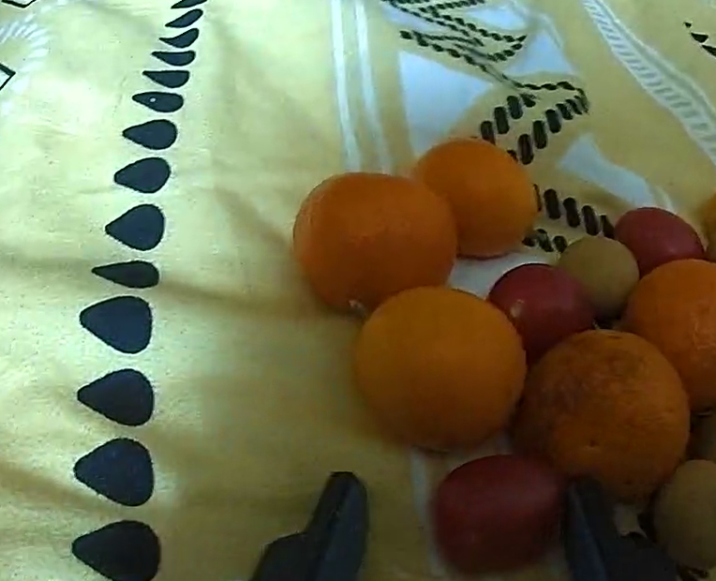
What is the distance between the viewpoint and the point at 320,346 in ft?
0.46

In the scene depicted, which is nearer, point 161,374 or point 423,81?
point 161,374

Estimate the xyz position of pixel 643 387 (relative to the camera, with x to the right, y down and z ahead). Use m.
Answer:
(0.061, 0.020, 0.112)

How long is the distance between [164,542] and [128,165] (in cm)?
11.2

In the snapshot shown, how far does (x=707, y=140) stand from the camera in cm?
21.5

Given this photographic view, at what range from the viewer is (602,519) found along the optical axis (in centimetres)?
9.1

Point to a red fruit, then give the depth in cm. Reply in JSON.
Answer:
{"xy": [499, 511], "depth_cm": 10.3}

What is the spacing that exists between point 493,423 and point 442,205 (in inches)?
2.33

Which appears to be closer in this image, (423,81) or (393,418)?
(393,418)

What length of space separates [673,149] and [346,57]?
135mm

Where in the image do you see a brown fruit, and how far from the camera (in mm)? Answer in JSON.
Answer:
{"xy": [703, 513], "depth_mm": 102}

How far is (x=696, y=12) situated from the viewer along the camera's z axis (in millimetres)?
325

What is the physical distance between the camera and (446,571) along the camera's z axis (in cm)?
10.6

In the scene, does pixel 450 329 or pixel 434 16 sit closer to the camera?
pixel 450 329

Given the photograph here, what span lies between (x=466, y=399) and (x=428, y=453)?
1.9cm

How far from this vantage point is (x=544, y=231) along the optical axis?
17.1 cm

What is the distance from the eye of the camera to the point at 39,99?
0.18m

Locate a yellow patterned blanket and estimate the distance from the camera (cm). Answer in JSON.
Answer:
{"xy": [211, 303], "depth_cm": 14.2}

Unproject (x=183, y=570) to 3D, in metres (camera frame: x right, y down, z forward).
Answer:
(-0.036, 0.052, 0.099)

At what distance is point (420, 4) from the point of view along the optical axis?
0.923 ft
